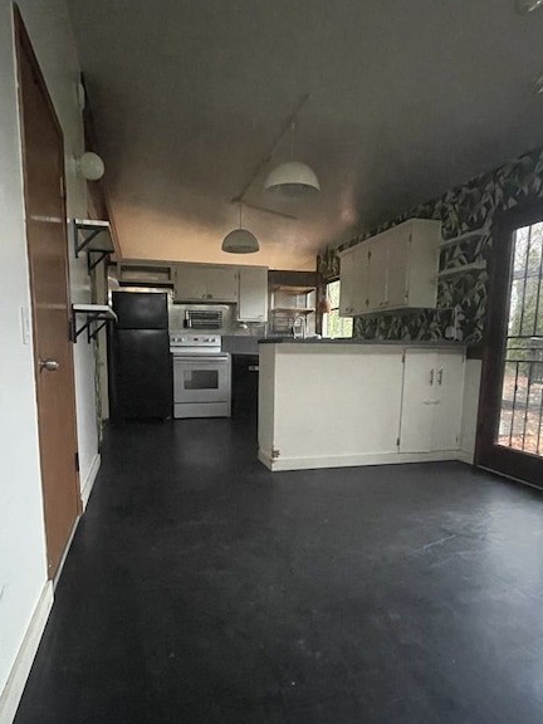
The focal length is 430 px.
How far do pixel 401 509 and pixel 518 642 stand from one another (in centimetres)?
120

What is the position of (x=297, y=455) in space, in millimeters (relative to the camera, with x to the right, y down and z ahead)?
(193, 756, 3347)

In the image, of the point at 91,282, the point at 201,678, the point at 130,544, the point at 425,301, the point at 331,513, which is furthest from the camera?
the point at 425,301

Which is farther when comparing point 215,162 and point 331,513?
point 215,162

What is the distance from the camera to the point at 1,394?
1103mm

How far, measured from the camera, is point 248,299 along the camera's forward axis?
22.6ft

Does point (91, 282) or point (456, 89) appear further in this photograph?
point (91, 282)

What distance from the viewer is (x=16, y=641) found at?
110 cm

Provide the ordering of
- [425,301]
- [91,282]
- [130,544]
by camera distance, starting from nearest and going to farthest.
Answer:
[130,544] → [91,282] → [425,301]

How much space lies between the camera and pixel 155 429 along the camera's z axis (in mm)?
4827

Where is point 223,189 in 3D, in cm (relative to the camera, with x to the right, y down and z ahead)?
(-50, -167, 449)

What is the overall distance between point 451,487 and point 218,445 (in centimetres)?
206

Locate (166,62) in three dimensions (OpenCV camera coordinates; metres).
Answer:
(-0.60, -1.66, 2.60)

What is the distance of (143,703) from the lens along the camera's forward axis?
1.05 metres

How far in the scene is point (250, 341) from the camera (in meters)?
6.31

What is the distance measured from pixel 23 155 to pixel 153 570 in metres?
1.61

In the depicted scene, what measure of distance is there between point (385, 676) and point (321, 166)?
3770 millimetres

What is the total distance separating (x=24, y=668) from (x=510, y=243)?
13.1ft

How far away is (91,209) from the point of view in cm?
352

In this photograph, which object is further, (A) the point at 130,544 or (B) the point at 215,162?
(B) the point at 215,162

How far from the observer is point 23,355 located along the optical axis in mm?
1327

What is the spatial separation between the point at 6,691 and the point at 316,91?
3226 mm

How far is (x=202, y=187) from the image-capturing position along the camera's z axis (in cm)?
447
